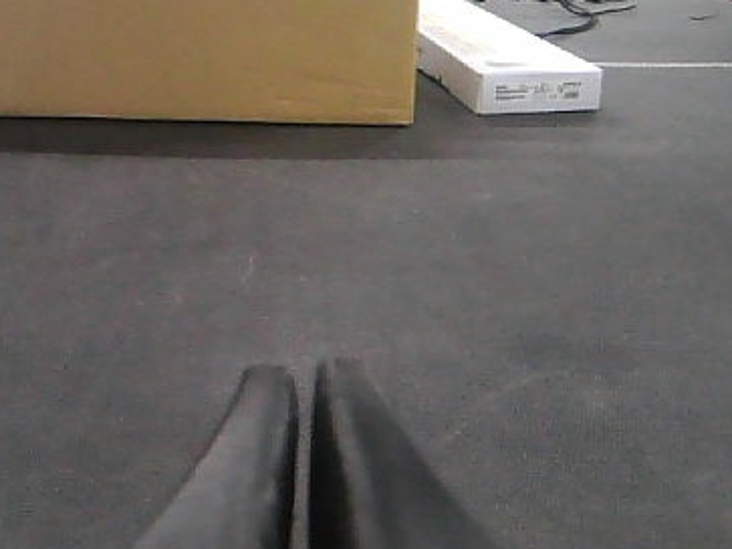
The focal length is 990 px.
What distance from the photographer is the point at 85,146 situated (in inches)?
35.29

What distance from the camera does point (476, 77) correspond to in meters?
1.044

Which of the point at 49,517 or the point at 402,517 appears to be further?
the point at 49,517

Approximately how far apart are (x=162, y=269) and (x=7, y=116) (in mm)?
434

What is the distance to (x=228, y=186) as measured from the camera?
0.802m

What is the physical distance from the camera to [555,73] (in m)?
1.050

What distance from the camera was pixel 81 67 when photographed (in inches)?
37.45

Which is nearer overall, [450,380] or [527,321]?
[450,380]

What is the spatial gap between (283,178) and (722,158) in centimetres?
40.1

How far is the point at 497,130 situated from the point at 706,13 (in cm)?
93.9

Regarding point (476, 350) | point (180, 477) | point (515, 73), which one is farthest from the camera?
point (515, 73)

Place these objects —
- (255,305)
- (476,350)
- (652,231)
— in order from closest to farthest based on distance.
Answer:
1. (476,350)
2. (255,305)
3. (652,231)

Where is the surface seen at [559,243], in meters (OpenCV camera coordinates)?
(0.135, -0.023, 0.711)

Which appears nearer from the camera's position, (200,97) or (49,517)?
(49,517)

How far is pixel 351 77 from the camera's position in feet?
3.173

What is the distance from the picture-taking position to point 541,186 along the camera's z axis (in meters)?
0.824

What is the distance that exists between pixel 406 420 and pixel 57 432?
6.42 inches

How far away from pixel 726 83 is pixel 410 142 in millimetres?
497

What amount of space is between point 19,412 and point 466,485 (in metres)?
0.213

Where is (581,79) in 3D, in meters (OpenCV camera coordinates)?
(0.228, -0.206, 1.055)

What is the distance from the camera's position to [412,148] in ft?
3.036

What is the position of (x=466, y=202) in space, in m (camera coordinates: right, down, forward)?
(0.079, -0.056, 0.786)

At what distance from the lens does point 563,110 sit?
1.062 metres
